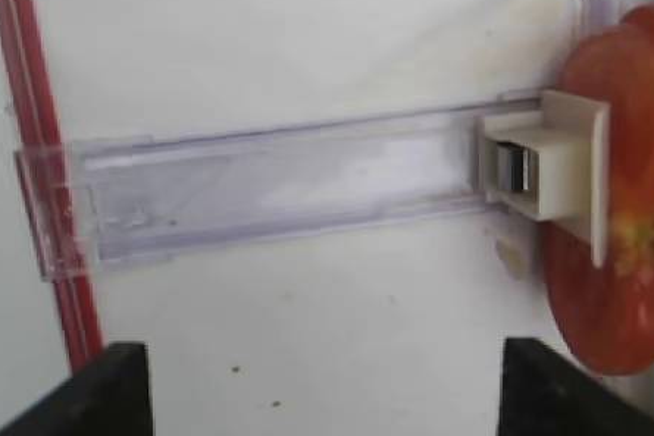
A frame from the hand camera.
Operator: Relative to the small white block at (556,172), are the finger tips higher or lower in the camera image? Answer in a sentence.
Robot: In the camera image, the finger tips appear lower than the small white block at (556,172).
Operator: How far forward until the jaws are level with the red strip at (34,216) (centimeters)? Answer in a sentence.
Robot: Along the tool axis, the red strip at (34,216) sits beyond the tool tip by 9.8 centimeters.
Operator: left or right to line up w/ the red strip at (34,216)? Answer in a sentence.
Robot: Horizontally, the red strip at (34,216) is offset from the gripper to the left.
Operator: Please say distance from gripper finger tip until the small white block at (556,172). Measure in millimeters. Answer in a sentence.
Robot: The small white block at (556,172) is located 93 millimeters from the end effector's fingertips.
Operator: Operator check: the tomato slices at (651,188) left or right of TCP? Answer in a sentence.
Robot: From the hand's current position, the tomato slices at (651,188) is to the right.
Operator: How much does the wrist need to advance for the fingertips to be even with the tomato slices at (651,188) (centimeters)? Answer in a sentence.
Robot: Only counting the approach direction, the tomato slices at (651,188) is forward of the fingertip plane by 6.0 centimeters.
